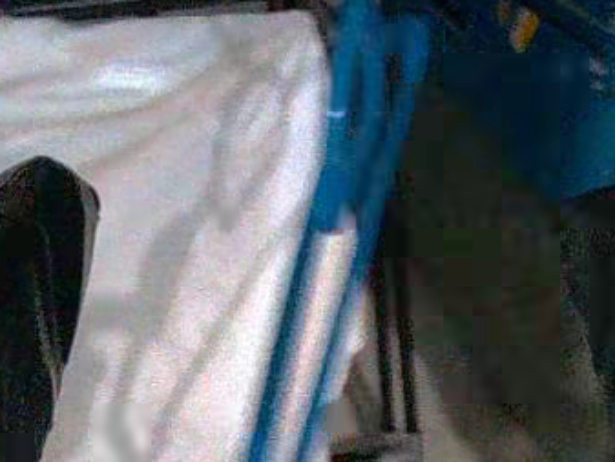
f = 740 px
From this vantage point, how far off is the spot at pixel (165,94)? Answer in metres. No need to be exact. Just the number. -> 0.27
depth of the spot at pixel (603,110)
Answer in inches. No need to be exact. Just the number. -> 23
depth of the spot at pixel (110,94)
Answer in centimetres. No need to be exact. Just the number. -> 26
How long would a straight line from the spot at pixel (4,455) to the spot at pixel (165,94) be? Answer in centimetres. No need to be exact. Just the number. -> 21
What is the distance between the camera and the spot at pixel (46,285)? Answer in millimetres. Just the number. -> 84
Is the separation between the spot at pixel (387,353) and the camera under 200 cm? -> yes
